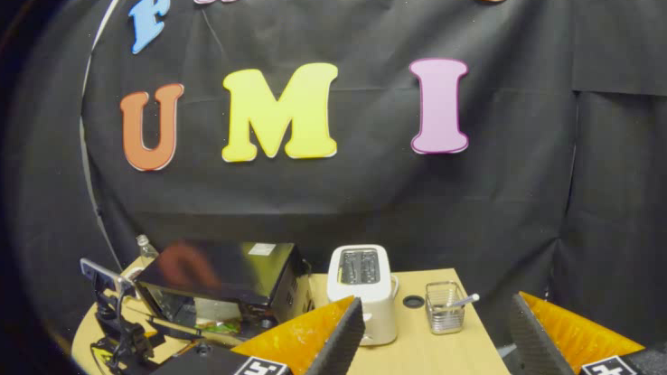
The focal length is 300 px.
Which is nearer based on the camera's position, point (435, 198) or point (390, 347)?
point (390, 347)

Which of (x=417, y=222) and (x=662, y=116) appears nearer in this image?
(x=662, y=116)

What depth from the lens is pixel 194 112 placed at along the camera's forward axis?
2.661 feet

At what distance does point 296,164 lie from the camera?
846mm

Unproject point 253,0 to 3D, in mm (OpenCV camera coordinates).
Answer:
(-327, -666, 739)

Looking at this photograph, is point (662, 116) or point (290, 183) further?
point (290, 183)

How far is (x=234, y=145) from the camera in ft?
2.811

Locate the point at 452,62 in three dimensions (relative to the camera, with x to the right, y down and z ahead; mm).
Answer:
(311, -408, 705)

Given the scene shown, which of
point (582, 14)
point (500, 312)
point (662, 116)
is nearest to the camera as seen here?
point (662, 116)

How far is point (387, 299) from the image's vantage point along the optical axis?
1.642 ft

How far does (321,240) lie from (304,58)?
2.023 feet

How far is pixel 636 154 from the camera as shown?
1.388ft

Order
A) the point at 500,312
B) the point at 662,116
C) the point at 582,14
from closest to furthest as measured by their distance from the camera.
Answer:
the point at 662,116 < the point at 582,14 < the point at 500,312

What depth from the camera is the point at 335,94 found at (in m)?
0.787

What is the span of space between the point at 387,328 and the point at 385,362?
0.084 metres

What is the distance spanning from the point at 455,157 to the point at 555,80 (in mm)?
450

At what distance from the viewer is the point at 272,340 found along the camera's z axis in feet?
0.344

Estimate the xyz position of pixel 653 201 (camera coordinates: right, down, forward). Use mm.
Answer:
(740, 42, 368)

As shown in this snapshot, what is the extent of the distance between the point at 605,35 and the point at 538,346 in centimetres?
94.6

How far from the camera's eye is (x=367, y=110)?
785mm

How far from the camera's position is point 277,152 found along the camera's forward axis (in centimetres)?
84.7

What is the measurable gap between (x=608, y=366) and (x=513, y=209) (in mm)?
887

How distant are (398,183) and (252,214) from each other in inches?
17.85
